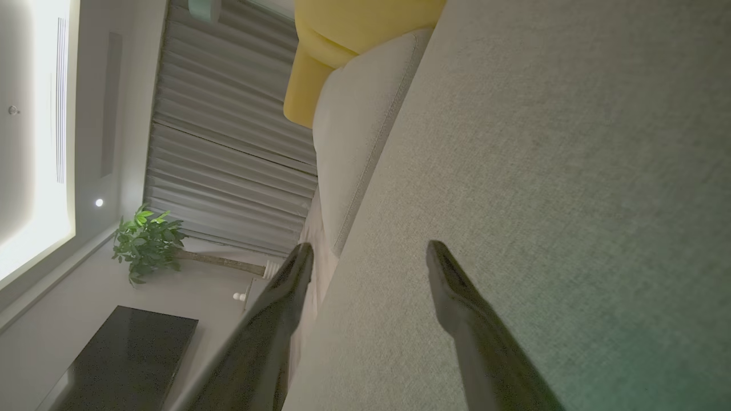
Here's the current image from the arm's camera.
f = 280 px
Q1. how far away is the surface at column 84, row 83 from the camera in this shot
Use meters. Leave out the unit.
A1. 2.473

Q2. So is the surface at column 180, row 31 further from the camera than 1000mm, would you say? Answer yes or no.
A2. Yes.

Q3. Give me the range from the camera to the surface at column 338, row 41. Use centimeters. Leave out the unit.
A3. 132.8

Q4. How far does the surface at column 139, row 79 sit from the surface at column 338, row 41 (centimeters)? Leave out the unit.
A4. 302.8

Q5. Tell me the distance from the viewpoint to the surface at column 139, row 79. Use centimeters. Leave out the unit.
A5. 302.4

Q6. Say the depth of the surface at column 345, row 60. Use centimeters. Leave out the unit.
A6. 155.7

